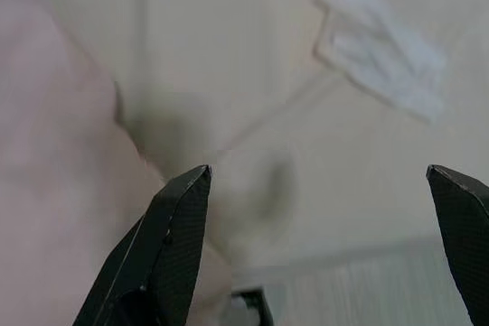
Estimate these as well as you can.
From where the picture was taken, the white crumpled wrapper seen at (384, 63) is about 28.2 centimeters away.
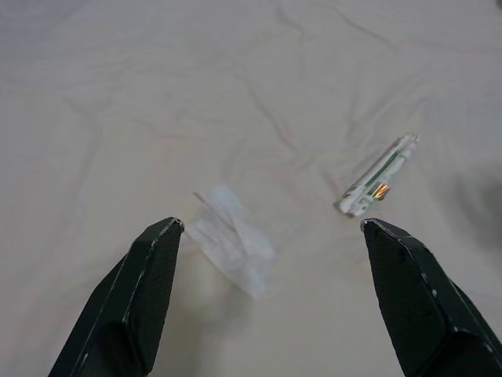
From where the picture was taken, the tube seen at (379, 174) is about 38.0 centimeters away.
